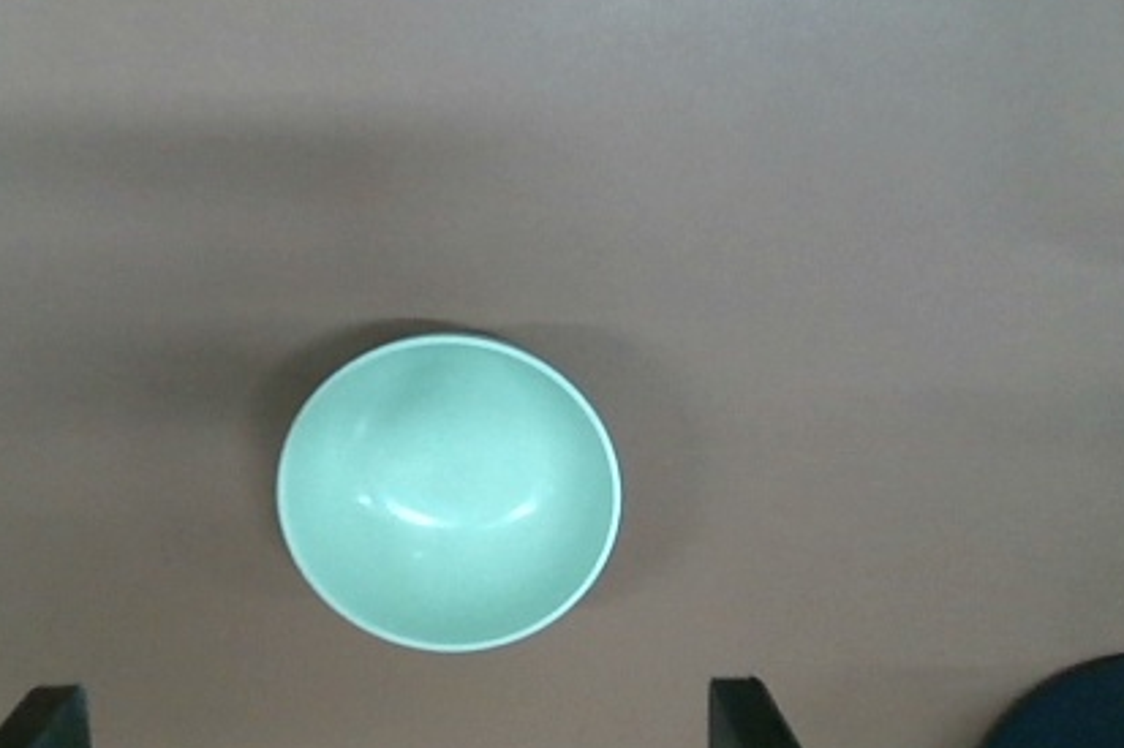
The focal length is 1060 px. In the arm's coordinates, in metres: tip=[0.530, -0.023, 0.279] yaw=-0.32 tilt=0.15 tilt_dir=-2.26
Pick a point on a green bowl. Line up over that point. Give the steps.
Green bowl: pixel (447, 490)
Where the gripper would land: (475, 281)
Offset right in the image ~ -0.013 m
Offset up in the image ~ -0.094 m
Image right, in the arm's axes = (cos(yaw), sin(yaw)) = (cos(-0.32), sin(-0.32)) = (0.949, -0.315)
Image up, in the arm's axes = (-sin(yaw), cos(yaw)) = (0.315, 0.949)
Move = offset right * image right + offset up * image up = -0.013 * (0.949, -0.315) + (-0.094) * (0.315, 0.949) = (-0.042, -0.085) m
Target = tip + move = (0.530, -0.023) + (-0.042, -0.085) = (0.488, -0.108) m
Length of the move = sqrt((-0.042)**2 + (-0.085)**2) = 0.095 m
Lined up before moving (within 0.02 m)? 0.095 >= 0.02, so no
